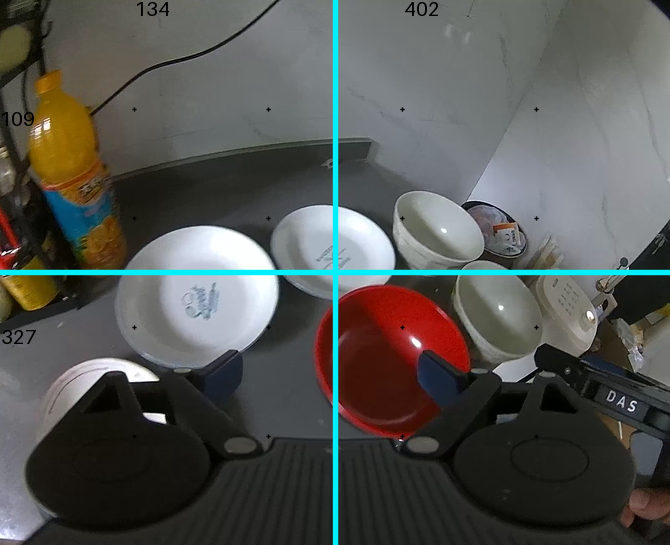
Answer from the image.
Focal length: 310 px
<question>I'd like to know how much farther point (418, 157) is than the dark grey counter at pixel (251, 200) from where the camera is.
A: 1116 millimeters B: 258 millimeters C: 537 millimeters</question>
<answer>B: 258 millimeters</answer>
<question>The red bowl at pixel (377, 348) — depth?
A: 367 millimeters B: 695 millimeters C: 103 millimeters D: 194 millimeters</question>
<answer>A: 367 millimeters</answer>
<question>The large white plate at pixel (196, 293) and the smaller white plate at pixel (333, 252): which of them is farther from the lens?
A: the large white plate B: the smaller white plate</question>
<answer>B: the smaller white plate</answer>
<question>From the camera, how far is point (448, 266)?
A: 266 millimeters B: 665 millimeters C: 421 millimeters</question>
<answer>C: 421 millimeters</answer>
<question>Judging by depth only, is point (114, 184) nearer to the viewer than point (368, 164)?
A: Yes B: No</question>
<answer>A: Yes</answer>
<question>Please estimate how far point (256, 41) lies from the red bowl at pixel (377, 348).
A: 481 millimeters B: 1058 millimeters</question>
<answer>A: 481 millimeters</answer>
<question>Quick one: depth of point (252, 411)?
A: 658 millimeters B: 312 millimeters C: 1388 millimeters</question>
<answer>B: 312 millimeters</answer>
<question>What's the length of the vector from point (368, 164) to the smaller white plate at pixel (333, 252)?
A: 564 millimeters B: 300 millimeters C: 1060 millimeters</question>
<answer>B: 300 millimeters</answer>
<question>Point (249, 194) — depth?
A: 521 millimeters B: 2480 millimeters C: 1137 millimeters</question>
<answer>A: 521 millimeters</answer>
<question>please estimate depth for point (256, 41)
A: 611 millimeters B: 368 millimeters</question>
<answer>B: 368 millimeters</answer>
